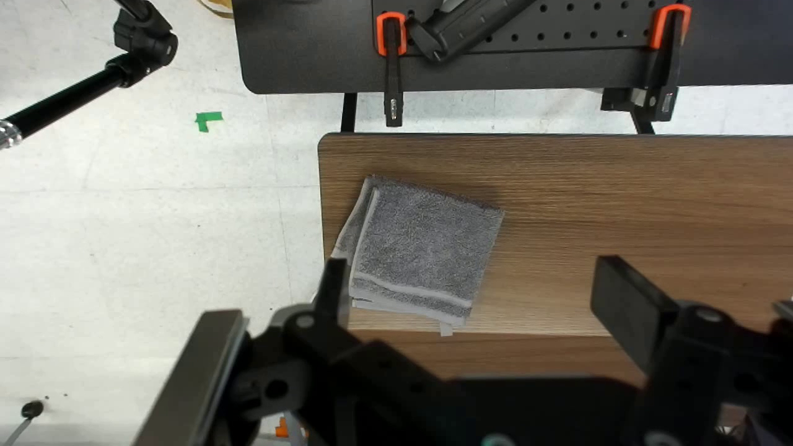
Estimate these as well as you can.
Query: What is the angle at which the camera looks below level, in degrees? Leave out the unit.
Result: 67
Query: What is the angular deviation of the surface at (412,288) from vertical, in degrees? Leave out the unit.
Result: 84
